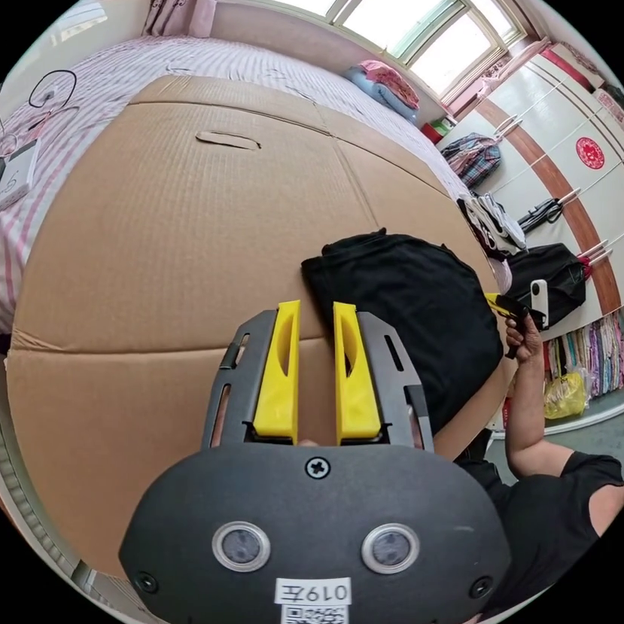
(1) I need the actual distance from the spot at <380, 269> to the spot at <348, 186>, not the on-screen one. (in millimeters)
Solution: From the spot at <380, 269> to the spot at <348, 186> it is 211 mm.
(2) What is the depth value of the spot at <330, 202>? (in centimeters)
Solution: The camera sees the spot at <330, 202> at a depth of 34.3 cm.
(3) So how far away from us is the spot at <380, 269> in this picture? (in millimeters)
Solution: Measured from the camera, the spot at <380, 269> is 316 mm away.
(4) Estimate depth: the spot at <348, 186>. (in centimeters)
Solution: Looking through the camera, the spot at <348, 186> is about 39.0 cm away.
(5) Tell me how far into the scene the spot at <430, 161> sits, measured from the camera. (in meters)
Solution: The range from the camera to the spot at <430, 161> is 1.036 m.
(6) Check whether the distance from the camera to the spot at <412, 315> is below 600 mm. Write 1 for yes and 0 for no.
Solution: 1
